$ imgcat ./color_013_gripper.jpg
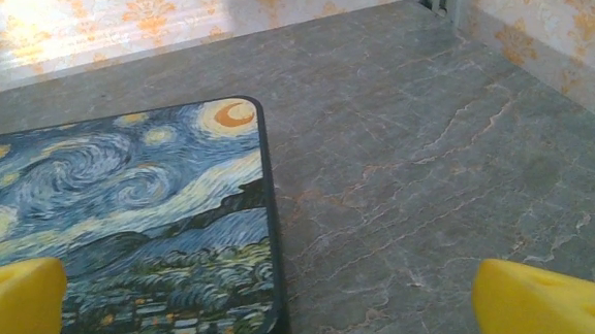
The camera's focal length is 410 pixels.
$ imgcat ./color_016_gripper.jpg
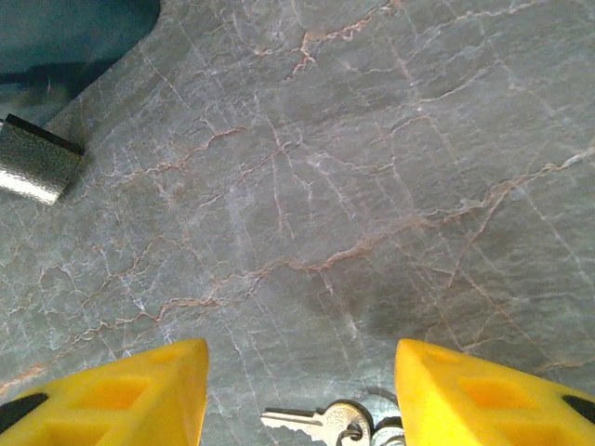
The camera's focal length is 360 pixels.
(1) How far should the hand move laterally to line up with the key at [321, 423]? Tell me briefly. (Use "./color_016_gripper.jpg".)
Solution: 0.006 metres to the right.
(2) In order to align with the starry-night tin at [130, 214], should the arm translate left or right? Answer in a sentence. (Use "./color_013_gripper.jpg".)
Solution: I'm going with left.
